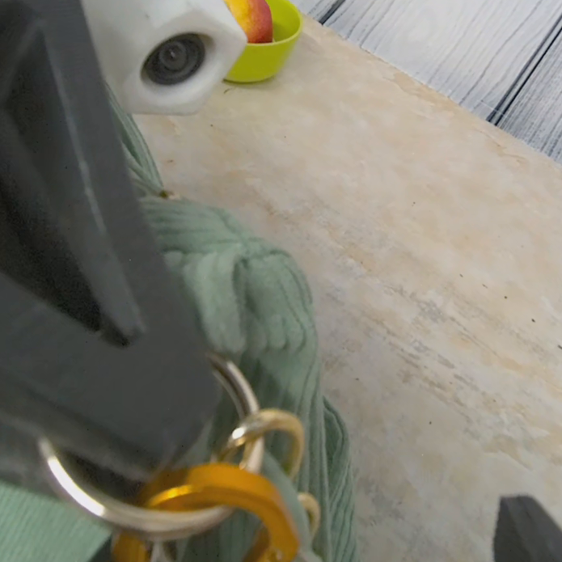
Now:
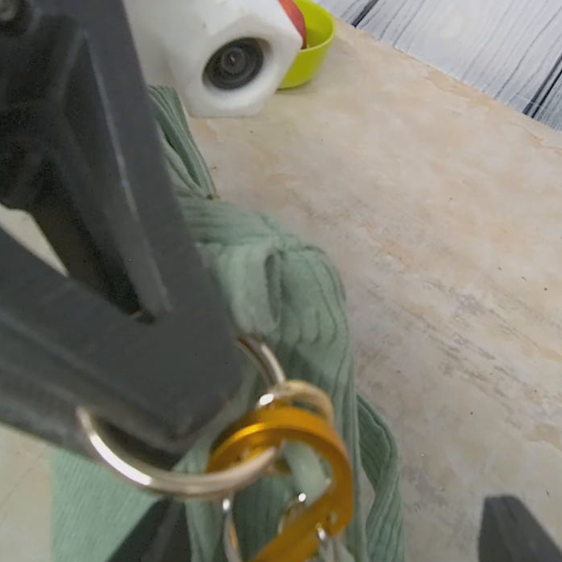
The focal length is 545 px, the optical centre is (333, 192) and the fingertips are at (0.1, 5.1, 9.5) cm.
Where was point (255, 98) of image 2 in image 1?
[194, 95]
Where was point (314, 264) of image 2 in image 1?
[279, 270]
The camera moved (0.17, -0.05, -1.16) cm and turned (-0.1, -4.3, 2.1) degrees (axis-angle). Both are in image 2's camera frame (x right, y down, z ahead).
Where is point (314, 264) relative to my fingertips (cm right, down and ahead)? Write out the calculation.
Match in image 1: (279, 270)
Lens distortion: small
With the camera's turn undone = (279, 270) rotated by (0.1, 4.3, -2.1) degrees = (323, 270)
Disparity in x = 323 - 314 = 9 px, too small to triangulate
Depth ≈ 9.9 cm
Right of the camera = (x - centre x) × depth / focal length = (314 - 333) × 9.9 / 545 = -0.3 cm
Down from the camera = (y - centre y) × depth / focal length = (264 - 192) × 9.9 / 545 = 1.3 cm
Offset = (right, down, depth) - fingertips = (-0.3, 1.3, 9.9) - (0.1, 5.1, 9.5) = (-0.4, -3.8, 0.4) cm
Would closing now pinch that exact spot? no
